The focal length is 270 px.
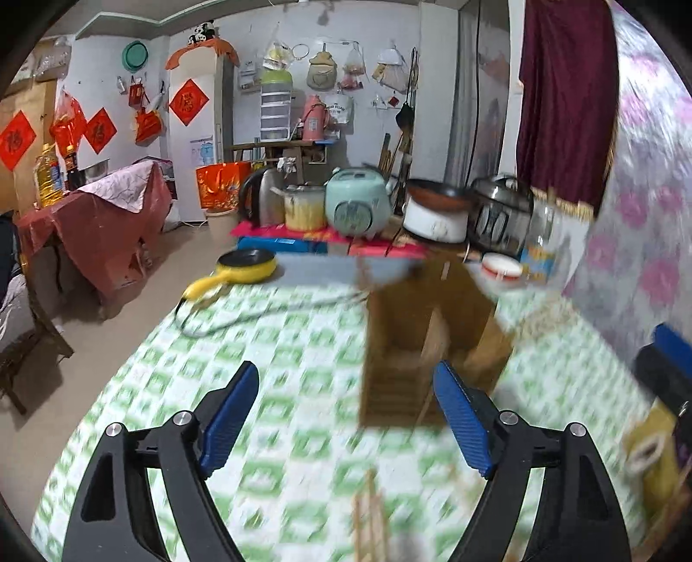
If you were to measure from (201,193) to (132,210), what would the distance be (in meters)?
0.629

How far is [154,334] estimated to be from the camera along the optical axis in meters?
0.390

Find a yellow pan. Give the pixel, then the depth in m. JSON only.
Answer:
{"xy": [247, 266], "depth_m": 0.585}

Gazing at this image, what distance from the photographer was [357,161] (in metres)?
2.152

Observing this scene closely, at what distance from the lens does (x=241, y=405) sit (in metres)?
0.092

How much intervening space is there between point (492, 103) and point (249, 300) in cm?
241.6

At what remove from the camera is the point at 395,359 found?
0.229 metres

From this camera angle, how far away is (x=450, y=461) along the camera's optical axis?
9.41 inches

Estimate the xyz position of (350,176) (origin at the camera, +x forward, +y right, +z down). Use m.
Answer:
(0.791, 0.012, -0.377)

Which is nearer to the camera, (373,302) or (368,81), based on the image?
(373,302)

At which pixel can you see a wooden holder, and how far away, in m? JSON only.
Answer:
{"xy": [415, 329], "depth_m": 0.276}

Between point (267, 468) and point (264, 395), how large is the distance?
10.4 cm

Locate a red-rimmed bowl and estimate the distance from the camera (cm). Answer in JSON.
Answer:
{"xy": [502, 266], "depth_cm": 62.3}

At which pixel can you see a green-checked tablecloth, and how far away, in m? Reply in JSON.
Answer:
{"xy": [281, 346], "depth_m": 0.399}

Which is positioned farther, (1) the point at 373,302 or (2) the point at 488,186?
(2) the point at 488,186

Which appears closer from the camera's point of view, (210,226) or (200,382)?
(200,382)

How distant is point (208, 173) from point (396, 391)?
6.445 feet

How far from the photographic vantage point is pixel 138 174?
1.103 metres

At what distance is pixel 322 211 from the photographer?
882 mm

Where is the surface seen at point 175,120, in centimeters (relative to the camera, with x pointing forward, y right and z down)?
(159.4, -150.6, -152.6)

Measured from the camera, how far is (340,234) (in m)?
0.853
